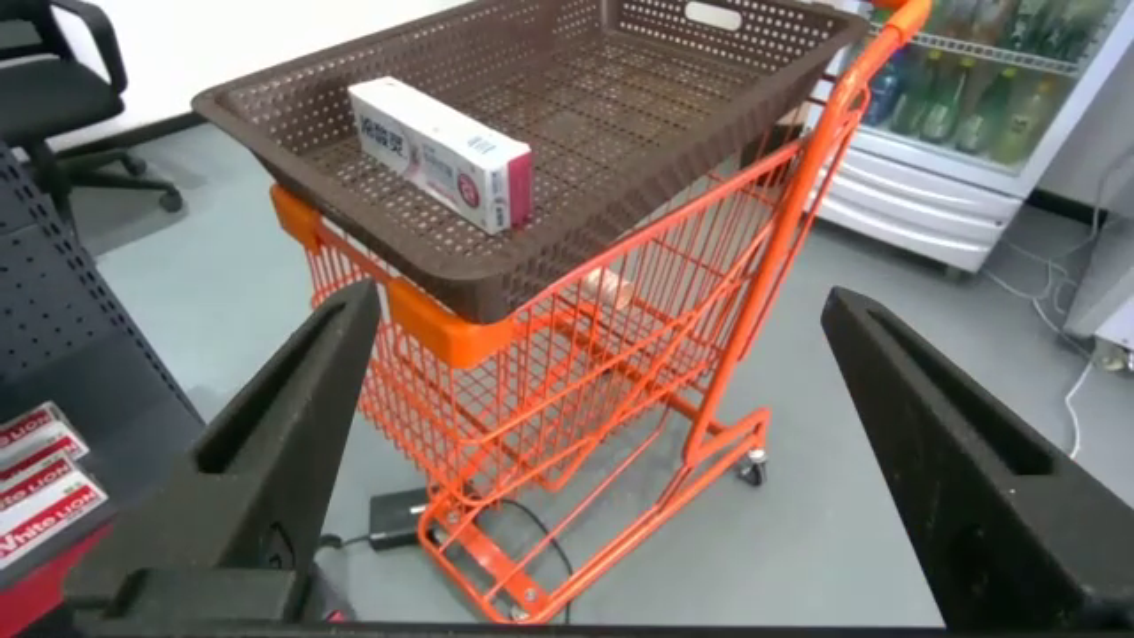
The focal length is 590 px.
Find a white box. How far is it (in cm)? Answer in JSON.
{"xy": [440, 151], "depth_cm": 40.9}
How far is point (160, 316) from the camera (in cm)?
155.6
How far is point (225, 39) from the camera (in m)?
2.216
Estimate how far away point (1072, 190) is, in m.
1.923
